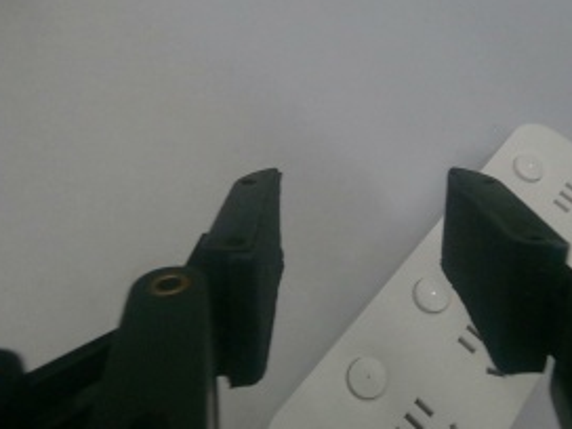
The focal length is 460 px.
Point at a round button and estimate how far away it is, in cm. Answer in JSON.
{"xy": [366, 373], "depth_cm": 16.7}
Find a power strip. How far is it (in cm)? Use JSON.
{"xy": [406, 375], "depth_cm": 16.9}
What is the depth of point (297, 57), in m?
0.282
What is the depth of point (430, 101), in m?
0.278
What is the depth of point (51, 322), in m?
0.193
